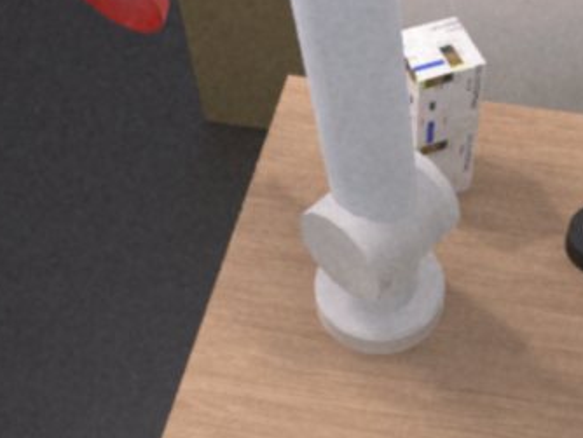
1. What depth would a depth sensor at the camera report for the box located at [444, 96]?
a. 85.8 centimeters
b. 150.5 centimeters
a. 85.8 centimeters
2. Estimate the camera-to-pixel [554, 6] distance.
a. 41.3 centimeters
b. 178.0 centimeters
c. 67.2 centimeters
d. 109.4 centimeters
d. 109.4 centimeters
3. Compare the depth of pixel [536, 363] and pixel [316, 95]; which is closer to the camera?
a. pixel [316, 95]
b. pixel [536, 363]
a. pixel [316, 95]
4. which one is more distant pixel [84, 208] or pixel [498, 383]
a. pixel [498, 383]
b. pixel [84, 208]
b. pixel [84, 208]
